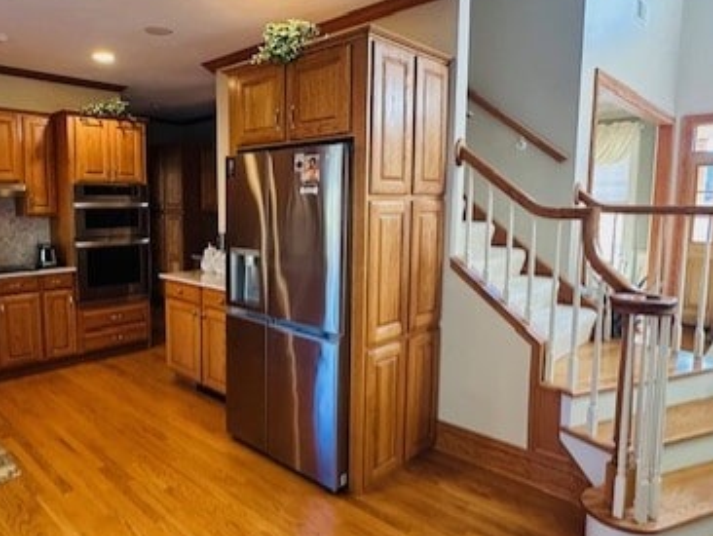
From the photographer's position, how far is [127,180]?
4.74m

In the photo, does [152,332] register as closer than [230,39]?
No

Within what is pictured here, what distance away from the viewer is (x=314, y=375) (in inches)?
110

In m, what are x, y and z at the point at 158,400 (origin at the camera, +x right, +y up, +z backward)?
(-1.60, -1.05, -3.85)

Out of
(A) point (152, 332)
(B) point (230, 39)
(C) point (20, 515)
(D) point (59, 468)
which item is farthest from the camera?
(A) point (152, 332)

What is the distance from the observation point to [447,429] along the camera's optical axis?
336 centimetres

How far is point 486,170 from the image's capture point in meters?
3.18

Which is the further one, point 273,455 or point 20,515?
point 273,455

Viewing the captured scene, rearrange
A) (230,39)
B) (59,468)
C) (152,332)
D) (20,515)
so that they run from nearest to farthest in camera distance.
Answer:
(20,515), (59,468), (230,39), (152,332)

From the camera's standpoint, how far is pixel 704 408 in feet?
11.2

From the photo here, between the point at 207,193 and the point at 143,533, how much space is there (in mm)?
5398

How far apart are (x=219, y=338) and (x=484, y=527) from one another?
6.99ft

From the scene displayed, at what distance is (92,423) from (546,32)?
4.37 m

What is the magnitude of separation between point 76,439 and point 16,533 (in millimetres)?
951

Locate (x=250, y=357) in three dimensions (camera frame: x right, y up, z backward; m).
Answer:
(-0.68, -0.55, -3.08)

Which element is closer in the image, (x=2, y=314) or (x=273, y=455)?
(x=273, y=455)

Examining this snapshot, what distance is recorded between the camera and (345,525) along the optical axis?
101 inches

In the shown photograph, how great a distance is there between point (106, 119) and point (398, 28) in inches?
116

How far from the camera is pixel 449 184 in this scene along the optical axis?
322cm

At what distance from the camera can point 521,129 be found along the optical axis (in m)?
4.12

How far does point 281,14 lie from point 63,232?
295 centimetres

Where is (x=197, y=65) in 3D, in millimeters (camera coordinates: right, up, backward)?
(-1500, 1885, -4453)

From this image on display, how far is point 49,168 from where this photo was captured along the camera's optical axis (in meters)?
4.43
